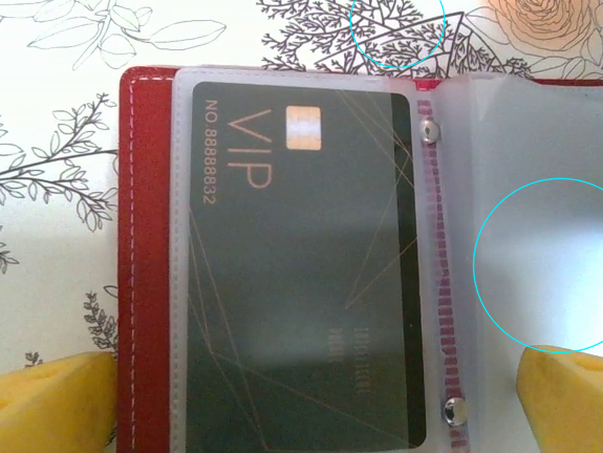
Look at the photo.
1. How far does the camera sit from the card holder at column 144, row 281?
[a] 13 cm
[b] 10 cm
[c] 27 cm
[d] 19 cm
b
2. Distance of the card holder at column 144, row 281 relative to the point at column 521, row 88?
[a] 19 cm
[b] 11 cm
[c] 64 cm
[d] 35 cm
b
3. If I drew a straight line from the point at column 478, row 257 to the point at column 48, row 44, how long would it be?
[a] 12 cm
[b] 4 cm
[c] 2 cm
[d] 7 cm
a
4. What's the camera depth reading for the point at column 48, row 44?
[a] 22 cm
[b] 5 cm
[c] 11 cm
c
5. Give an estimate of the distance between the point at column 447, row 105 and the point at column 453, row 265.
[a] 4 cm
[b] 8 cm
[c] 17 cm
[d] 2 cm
a
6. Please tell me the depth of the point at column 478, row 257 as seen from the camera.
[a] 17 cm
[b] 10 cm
b
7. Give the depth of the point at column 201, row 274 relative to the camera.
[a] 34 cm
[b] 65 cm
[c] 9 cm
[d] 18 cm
c
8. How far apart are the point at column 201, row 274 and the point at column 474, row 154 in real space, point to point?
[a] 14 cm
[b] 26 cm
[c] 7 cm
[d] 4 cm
c
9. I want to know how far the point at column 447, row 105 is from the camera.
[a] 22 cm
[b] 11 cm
b
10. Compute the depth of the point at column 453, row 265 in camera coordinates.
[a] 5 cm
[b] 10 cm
b
